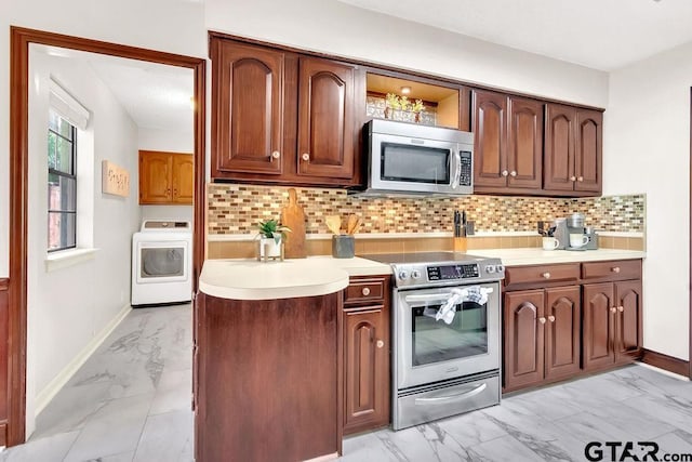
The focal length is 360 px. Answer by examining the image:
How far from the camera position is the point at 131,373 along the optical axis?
2678 mm

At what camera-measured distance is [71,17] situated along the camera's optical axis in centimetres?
184

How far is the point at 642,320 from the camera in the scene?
290 cm

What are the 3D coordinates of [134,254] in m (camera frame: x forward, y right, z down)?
(4.58, -2.70, 0.30)

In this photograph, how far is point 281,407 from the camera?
1558 mm

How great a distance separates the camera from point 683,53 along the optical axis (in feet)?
8.78

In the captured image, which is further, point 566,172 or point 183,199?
point 183,199

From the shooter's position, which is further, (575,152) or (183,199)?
(183,199)

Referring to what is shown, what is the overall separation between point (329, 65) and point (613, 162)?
8.59ft

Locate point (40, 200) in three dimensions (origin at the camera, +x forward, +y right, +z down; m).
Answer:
(1.97, -1.68, -0.17)

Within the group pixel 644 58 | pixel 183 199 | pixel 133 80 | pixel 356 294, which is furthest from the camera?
pixel 183 199

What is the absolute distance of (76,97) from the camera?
2857 millimetres

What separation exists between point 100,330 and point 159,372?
3.87 ft

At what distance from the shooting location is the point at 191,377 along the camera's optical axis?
102 inches

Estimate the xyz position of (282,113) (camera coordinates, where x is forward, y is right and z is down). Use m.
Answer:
(2.08, -0.37, -0.69)

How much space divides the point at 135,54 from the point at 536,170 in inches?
112

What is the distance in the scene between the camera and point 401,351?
197 cm

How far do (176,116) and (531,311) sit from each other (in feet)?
15.2

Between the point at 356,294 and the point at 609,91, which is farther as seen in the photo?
the point at 609,91

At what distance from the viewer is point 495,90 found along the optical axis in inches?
104

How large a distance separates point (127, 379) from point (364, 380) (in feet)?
6.00

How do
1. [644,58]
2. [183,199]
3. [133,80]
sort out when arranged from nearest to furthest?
[644,58]
[133,80]
[183,199]

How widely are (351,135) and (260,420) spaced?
5.33ft
